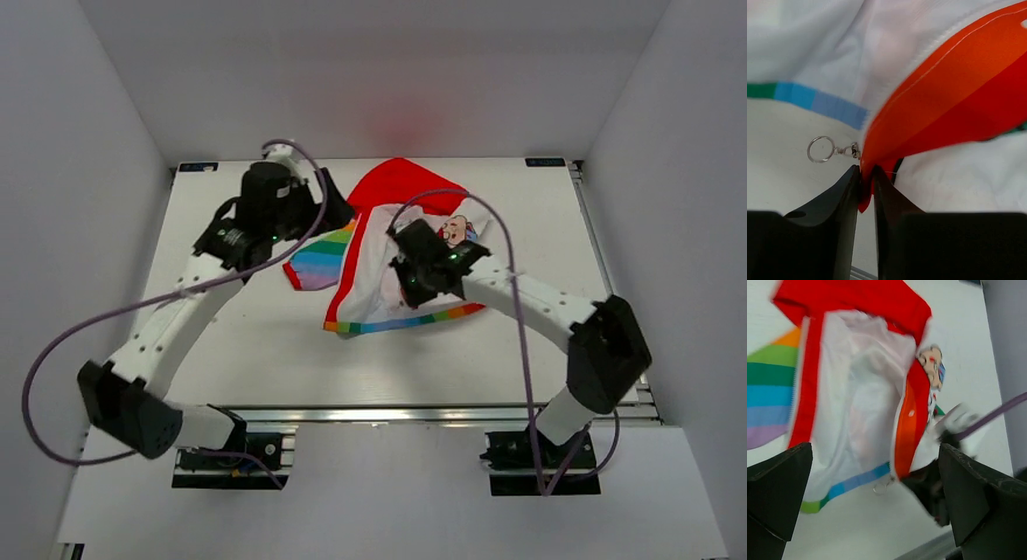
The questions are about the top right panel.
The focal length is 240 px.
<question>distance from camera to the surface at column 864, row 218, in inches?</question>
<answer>Roughly 10.9 in from the viewpoint.</answer>
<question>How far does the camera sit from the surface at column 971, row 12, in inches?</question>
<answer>That's 7.7 in.</answer>
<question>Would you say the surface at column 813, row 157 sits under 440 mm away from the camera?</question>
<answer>yes</answer>
